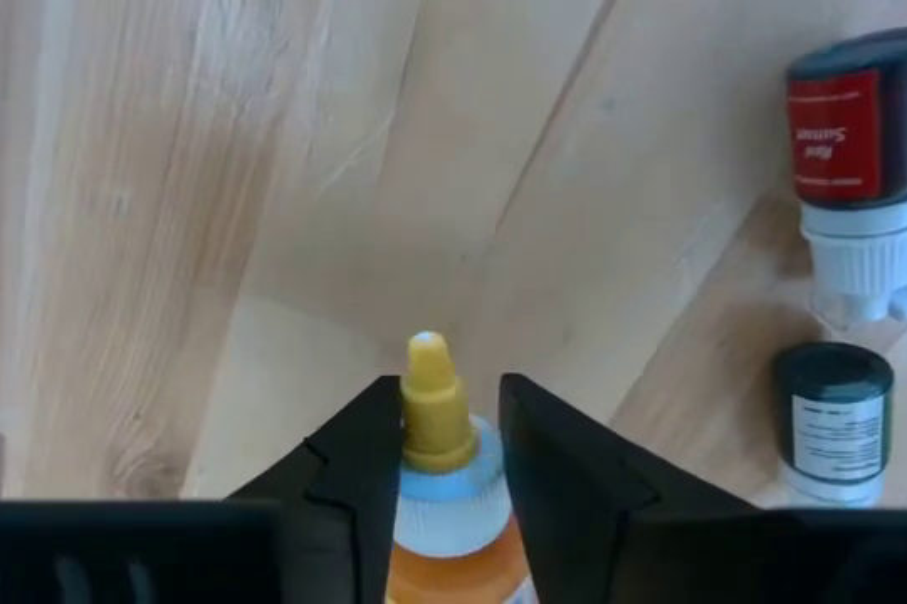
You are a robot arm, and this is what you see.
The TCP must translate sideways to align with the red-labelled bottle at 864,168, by 6.2 centimetres to the right.
